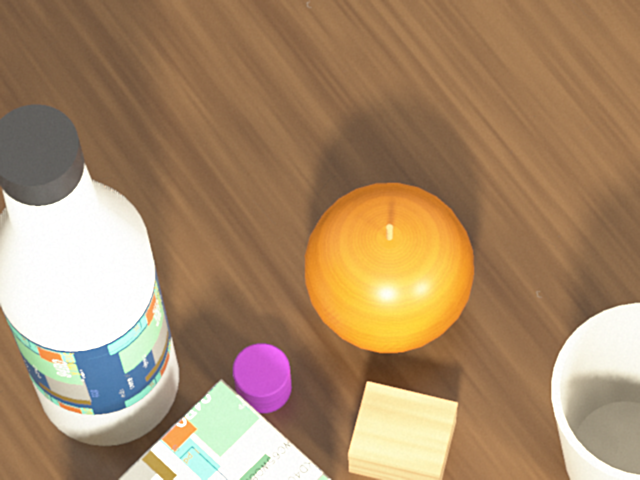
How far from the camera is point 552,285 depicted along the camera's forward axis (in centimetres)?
99.4

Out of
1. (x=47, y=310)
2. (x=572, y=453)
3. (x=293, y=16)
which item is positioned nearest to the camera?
(x=47, y=310)

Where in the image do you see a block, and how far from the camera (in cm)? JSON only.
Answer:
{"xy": [401, 435], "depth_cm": 94.3}

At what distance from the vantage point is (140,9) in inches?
41.39

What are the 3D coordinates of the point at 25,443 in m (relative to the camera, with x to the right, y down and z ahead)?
(-0.123, 0.085, 0.972)

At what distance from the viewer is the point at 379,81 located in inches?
40.72

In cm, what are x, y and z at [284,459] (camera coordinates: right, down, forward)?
(-1.4, 8.5, 89.7)

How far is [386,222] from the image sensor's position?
0.937m

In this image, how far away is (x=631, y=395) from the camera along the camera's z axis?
3.163ft

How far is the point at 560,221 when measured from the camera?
1.006 meters

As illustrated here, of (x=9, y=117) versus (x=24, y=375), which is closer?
(x=9, y=117)

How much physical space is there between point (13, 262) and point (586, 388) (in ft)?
0.827

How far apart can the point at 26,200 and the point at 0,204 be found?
0.243 metres

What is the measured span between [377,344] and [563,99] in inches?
6.16

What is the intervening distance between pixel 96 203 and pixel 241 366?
0.549ft

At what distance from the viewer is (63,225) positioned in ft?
2.615

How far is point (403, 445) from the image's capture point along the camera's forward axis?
942 millimetres

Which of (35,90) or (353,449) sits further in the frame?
(35,90)
